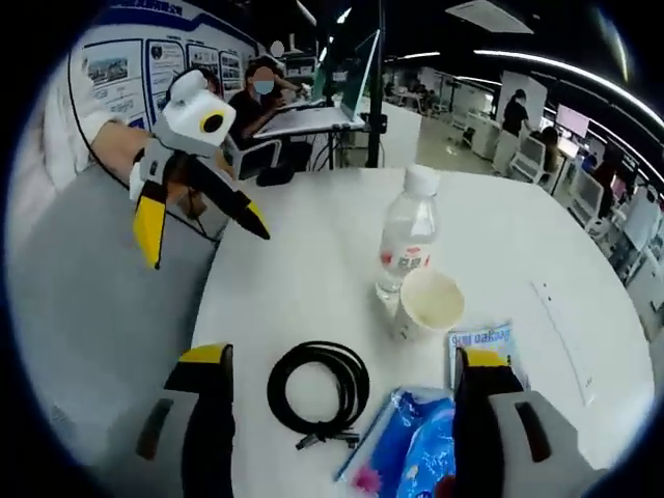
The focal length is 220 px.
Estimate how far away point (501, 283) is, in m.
0.304
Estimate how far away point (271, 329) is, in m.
0.256
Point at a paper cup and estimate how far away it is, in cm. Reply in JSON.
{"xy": [430, 308], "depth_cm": 21.0}
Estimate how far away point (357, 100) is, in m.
0.407
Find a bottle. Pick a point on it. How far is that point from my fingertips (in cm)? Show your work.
Where the fingertips would meet: pixel (361, 341), depth ~ 12.8 cm
Bottle: pixel (409, 232), depth ~ 20.2 cm
Ahead = object depth - fingertip depth = 20.2 - 12.8 = 7.4 cm
Right of the fingertips ~ 5.2 cm
Down from the fingertips ~ -7.4 cm
Distance = sqrt(ahead**2 + right**2 + down**2) = sqrt(7.4**2 + 5.2**2 + (-7.4)**2) = 11.7 cm
